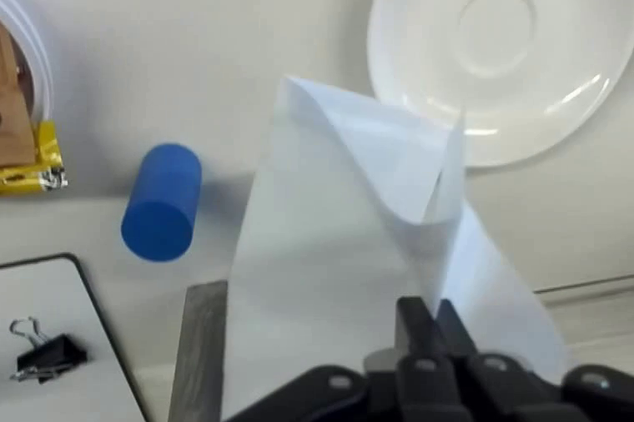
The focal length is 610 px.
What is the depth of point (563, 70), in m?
0.283
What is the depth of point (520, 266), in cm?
35.7
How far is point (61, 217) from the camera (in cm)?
31.3
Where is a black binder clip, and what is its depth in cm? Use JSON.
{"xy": [56, 355], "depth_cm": 33.7}
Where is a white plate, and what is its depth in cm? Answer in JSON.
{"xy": [504, 32], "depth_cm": 27.4}
